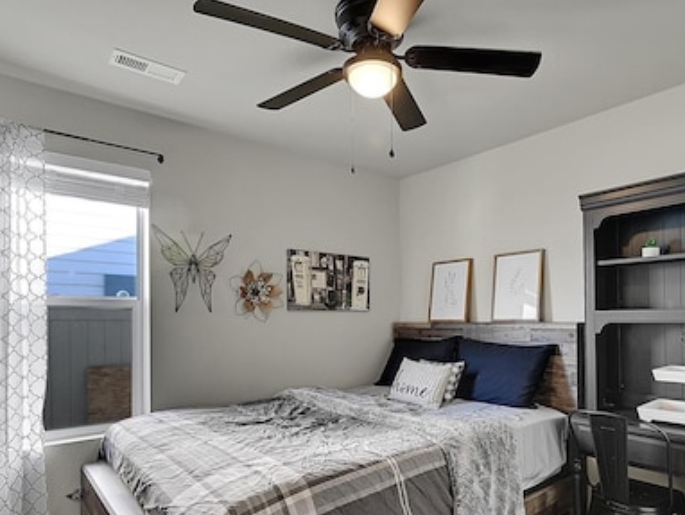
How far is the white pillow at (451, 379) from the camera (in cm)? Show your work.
Edge pixels: (456, 360), (451, 401)
Real span ≈ 26.9 cm
Span in the image = √((456 - 451)² + (401 - 360)²) = 41 px
Focal length ≈ 490 px
Distance = focal length · real span / span in the image = 490 · 26.9 / 41 = 321.5 cm
